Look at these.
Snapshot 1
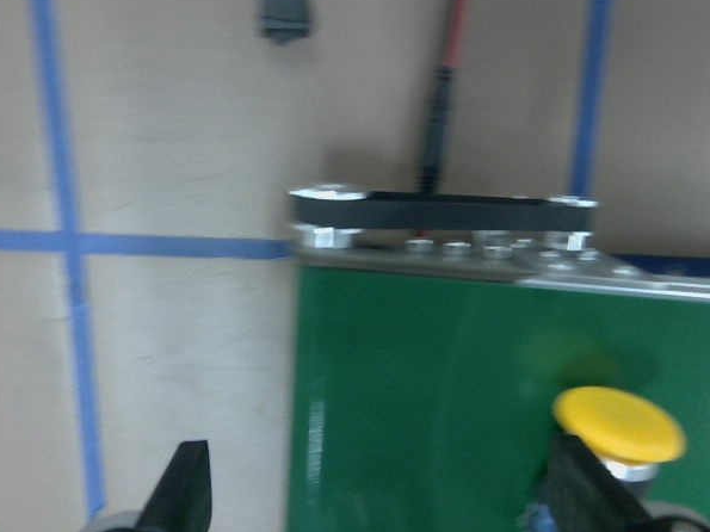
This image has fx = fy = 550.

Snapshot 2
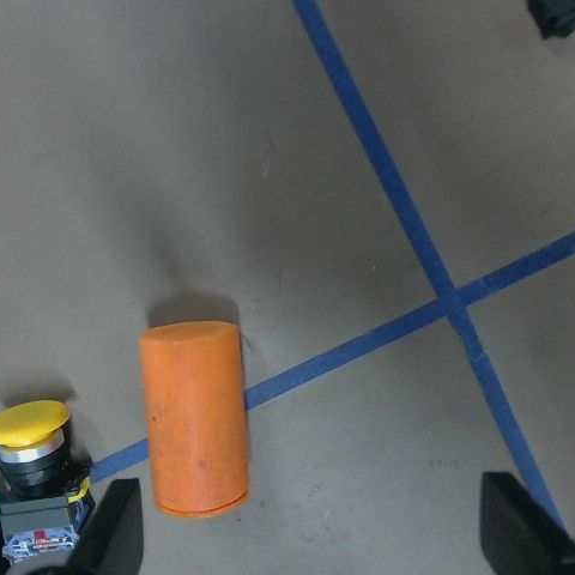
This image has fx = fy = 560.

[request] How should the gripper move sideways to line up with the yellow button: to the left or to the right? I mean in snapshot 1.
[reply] right
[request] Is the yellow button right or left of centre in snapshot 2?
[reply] left
